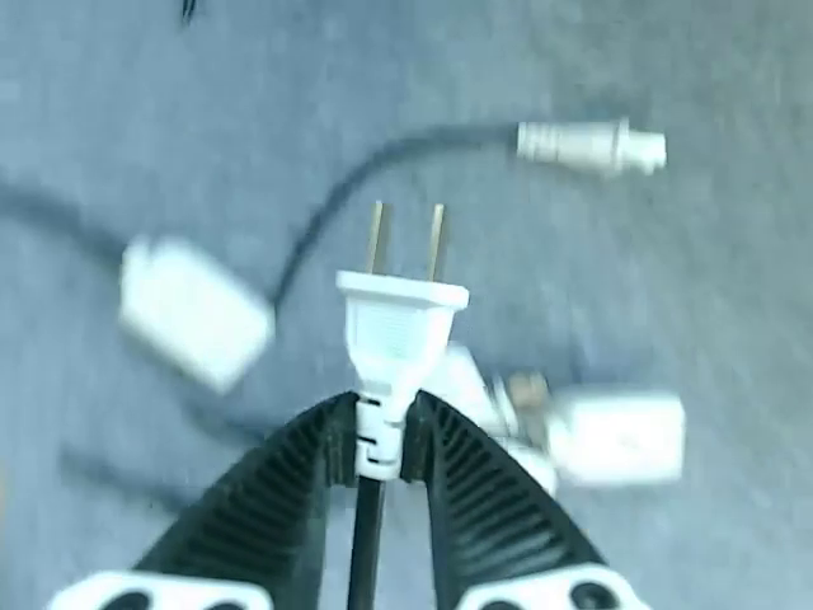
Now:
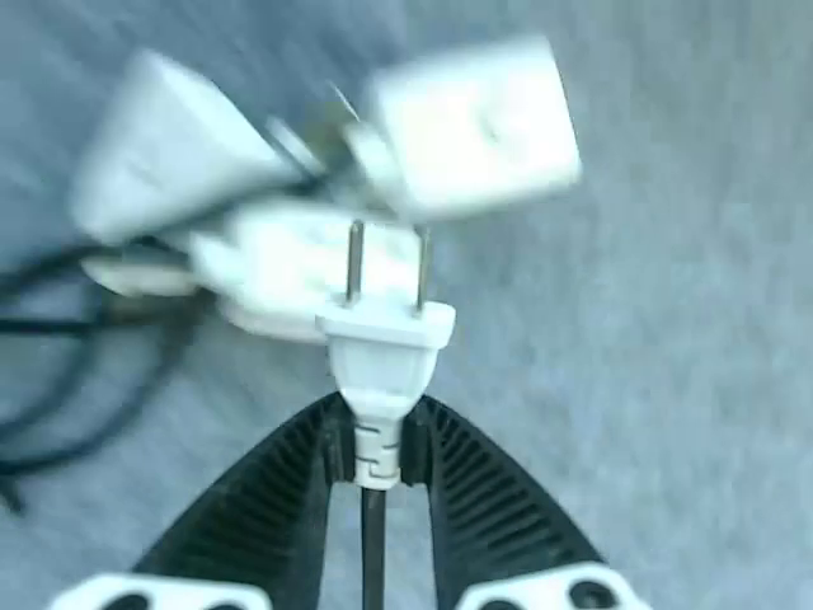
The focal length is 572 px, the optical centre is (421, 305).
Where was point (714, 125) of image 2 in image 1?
[786, 464]
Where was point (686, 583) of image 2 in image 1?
out of view
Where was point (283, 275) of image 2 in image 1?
hidden
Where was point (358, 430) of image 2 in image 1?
moved
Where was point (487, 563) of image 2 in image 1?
on the gripper
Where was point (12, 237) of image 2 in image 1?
[304, 404]
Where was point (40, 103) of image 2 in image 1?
hidden
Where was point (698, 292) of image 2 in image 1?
[737, 567]
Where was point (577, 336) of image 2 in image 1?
[647, 573]
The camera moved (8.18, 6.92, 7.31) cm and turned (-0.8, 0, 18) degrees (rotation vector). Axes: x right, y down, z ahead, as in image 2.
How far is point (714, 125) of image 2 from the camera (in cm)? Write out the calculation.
In image 1: (786, 464)
Lens distortion: small
Without the rotation = (786, 464) rotated by (0.8, 0, -18) degrees = (815, 335)
Disparity in y = 335 - 125 = 210 px
Pixels from centre = 335 - 305 = 30 px
Depth = (focal length × move down - pixels from centre × move ahead) / disparity = (572 × 6.92 - 30 × 7.31) / 210 = (3958.24 - 219.3) / 210 = 3738.94 / 210 = 17.8 cm
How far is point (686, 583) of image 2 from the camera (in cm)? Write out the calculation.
In image 1: out of view, so can't triangulate
Depth by eye ≈ 20.3 cm
